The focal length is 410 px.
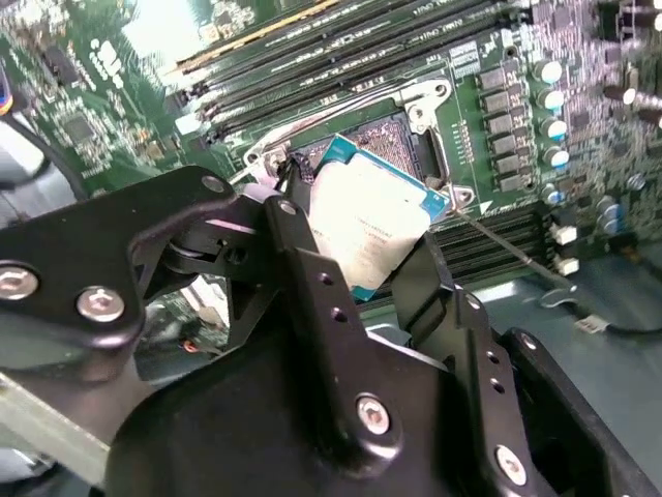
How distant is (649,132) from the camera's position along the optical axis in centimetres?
19.2

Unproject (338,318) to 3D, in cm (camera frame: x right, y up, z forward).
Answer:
(0.2, -1.5, 8.3)

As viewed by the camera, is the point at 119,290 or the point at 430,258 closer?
the point at 119,290

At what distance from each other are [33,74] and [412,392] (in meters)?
0.21

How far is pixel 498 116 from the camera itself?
0.605 feet

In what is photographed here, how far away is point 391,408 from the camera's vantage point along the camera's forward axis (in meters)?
0.07

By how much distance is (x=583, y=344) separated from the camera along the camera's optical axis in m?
0.20

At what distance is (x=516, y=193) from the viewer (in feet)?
0.69

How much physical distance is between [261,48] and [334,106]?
40mm

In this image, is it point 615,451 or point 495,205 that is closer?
point 615,451

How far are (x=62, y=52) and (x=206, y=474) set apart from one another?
202 mm

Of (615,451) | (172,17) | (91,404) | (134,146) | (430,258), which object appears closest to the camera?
(91,404)

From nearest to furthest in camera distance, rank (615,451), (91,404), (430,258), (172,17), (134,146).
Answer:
(91,404) < (615,451) < (430,258) < (172,17) < (134,146)

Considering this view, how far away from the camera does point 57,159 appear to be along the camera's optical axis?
0.20 metres

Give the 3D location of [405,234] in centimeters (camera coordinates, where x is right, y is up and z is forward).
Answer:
(2.8, 0.4, 15.0)

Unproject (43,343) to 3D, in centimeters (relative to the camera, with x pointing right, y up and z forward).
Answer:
(-4.0, -1.4, 5.6)

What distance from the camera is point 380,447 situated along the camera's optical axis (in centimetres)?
6.0

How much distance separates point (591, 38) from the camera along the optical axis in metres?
0.17

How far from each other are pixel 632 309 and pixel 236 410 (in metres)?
0.21

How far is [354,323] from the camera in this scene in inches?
3.21

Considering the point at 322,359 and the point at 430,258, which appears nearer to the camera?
the point at 322,359

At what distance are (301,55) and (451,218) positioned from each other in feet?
0.37

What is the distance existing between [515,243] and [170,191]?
18.9cm
